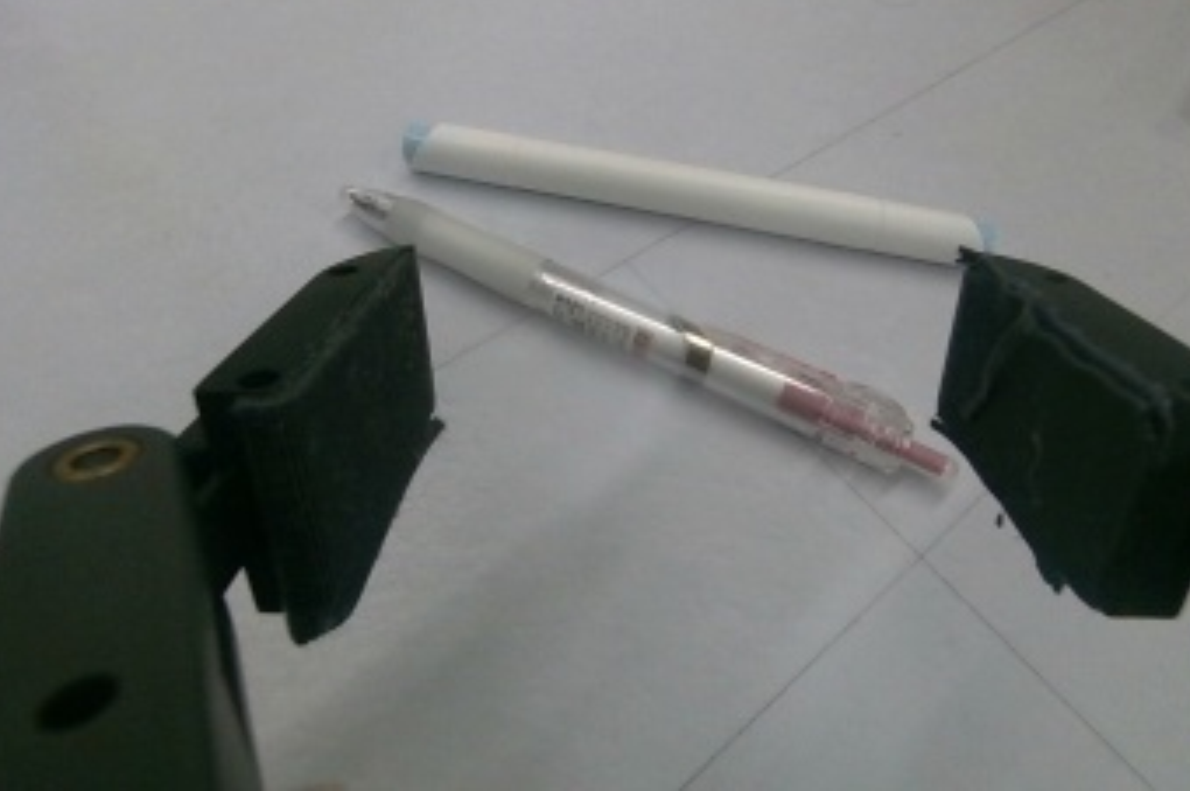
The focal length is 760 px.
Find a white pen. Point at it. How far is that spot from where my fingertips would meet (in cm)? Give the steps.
Where the fingertips would meet: at (670, 338), depth ≈ 10.8 cm
White pen: at (691, 190), depth ≈ 18.6 cm
Forward = object depth - fingertip depth = 18.6 - 10.8 = 7.8 cm
Right of the fingertips ≈ 0.9 cm
Down from the fingertips ≈ -4.0 cm
Straight-line distance = √(forward² + right² + down²) = √(7.8² + 0.9² + (-4.0)²) = 8.8 cm
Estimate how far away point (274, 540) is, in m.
0.076
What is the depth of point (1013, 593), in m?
0.147
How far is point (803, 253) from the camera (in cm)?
18.9
